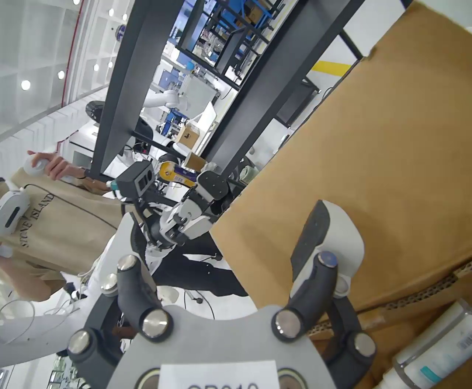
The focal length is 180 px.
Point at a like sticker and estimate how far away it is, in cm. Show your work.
Position in the image: (219, 375)
Edges: (160, 374), (277, 374)
Apparent size = 277 - 160 = 117 px
Actual size ≈ 3.1 cm
Distance = focal length × actual size / apparent size = 180 × 3.1 / 117 = 4.8 cm
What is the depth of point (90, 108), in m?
1.165
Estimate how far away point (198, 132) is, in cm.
147.5
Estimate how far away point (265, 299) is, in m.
0.153
